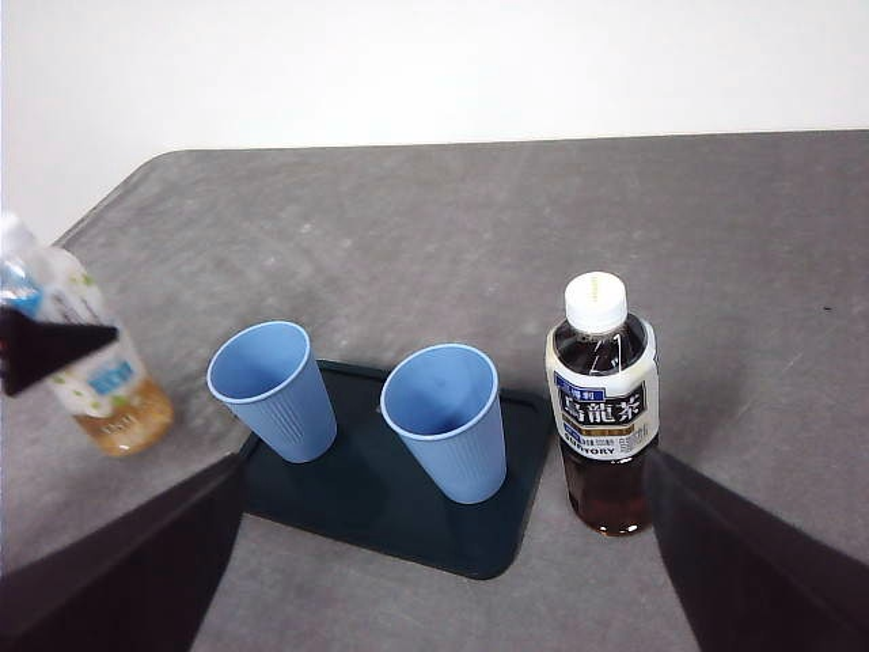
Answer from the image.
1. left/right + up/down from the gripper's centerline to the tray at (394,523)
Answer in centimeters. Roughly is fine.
4 left; 24 down
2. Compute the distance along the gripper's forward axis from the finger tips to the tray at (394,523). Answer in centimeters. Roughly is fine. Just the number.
28
